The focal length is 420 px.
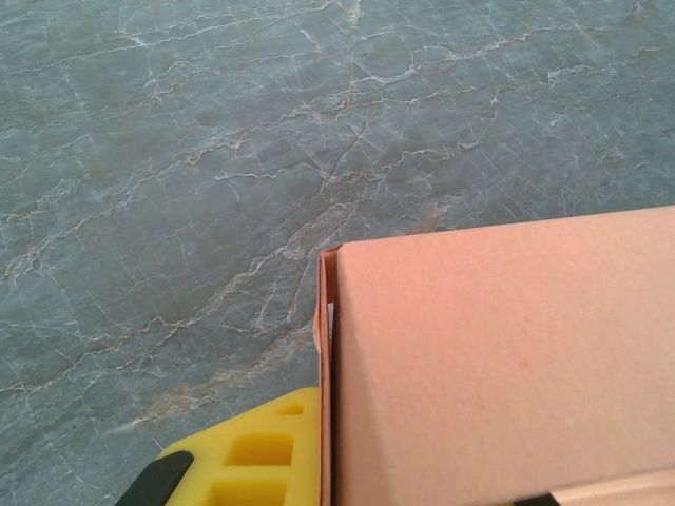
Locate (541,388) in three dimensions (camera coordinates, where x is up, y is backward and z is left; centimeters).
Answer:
(-2.0, -6.0, -3.0)

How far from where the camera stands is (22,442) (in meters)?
0.153

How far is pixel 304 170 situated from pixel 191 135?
0.207 feet

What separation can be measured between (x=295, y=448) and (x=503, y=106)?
25.1 centimetres

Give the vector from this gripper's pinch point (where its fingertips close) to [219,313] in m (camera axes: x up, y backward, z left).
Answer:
(0.009, -0.088, 0.051)

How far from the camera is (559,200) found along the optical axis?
23.1 cm

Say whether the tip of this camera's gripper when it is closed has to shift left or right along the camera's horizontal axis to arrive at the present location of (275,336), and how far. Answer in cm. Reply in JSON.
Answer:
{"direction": "left", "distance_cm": 2.6}

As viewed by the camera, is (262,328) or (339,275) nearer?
(339,275)

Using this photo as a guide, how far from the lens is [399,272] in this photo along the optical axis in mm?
76

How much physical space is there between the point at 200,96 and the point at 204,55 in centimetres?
3.3

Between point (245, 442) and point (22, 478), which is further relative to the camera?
point (22, 478)

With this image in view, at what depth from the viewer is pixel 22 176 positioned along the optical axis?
0.198 metres

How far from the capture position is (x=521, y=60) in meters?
0.277

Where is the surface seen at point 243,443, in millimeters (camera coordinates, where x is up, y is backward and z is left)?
(-31, -69, 15)

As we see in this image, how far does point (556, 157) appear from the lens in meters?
0.244

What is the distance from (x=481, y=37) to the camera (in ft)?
0.927

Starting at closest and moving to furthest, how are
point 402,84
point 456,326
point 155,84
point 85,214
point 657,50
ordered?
point 456,326
point 85,214
point 155,84
point 402,84
point 657,50

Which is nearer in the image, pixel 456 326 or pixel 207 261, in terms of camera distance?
pixel 456 326

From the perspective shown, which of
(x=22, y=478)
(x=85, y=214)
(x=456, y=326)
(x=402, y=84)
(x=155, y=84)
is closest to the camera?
(x=456, y=326)

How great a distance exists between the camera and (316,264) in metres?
0.196

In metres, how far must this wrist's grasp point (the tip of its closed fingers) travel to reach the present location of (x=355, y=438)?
0.028

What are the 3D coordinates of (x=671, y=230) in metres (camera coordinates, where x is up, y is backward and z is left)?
(0.005, -0.080, -0.066)

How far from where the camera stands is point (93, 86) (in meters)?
0.226

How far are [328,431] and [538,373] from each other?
3.5cm

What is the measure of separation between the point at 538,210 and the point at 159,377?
0.676 feet

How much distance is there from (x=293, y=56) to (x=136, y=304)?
0.565ft

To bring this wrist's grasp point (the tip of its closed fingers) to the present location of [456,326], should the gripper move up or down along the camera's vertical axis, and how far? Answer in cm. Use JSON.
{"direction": "up", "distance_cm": 2.3}
